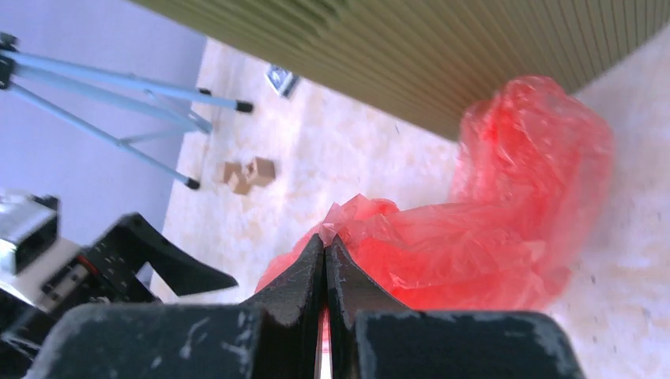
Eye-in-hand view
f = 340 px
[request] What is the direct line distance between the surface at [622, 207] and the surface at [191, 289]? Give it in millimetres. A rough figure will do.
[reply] The straight-line distance between the surface at [622, 207] and the surface at [191, 289] is 367 millimeters.
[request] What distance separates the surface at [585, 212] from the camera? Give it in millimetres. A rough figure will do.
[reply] The camera is separated from the surface at [585, 212] by 192 millimeters.
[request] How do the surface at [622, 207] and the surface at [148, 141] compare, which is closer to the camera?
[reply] Between the surface at [148, 141] and the surface at [622, 207], the nearer to the camera turns out to be the surface at [622, 207].
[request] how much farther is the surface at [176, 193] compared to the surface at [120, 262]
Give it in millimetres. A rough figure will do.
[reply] Depth-wise, the surface at [176, 193] exceeds the surface at [120, 262] by 424 millimeters.
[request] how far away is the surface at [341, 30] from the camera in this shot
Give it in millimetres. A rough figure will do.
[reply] From the look of it, the surface at [341, 30] is 139 millimeters from the camera.
